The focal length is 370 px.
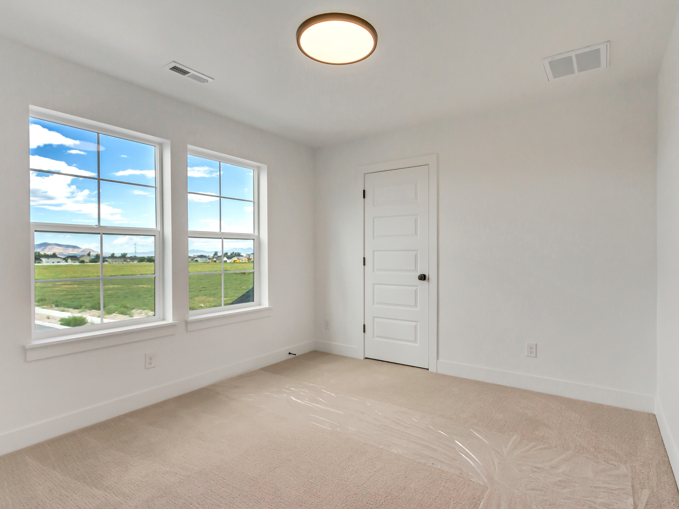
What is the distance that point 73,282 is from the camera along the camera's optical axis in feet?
9.09

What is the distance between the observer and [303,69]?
2.74 meters

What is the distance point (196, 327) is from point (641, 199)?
3.86 meters

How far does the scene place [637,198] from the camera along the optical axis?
2.85 m

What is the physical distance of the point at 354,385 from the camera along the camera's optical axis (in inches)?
137

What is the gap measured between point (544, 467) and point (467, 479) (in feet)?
1.61

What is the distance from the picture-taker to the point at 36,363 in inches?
98.1

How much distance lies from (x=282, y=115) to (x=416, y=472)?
319cm

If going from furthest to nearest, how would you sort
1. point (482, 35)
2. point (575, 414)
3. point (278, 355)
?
1. point (278, 355)
2. point (575, 414)
3. point (482, 35)

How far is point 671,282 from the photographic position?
223 cm

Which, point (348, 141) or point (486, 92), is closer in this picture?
point (486, 92)

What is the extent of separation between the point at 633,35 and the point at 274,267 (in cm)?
360

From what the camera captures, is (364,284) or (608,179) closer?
(608,179)

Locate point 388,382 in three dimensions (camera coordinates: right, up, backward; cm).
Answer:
(48, -123, -358)

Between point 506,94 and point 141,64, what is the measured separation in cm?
285

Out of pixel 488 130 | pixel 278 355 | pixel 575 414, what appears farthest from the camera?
pixel 278 355

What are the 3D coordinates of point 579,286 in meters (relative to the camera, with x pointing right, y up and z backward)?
(2.04, -0.27, -3.10)

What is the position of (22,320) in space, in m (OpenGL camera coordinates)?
(-2.04, -0.43, -2.46)

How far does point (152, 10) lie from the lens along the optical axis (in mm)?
2088

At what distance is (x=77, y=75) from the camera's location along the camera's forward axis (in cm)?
269

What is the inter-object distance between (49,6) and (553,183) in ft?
12.2

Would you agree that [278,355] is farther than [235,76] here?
Yes

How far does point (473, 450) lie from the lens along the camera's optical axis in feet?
7.58
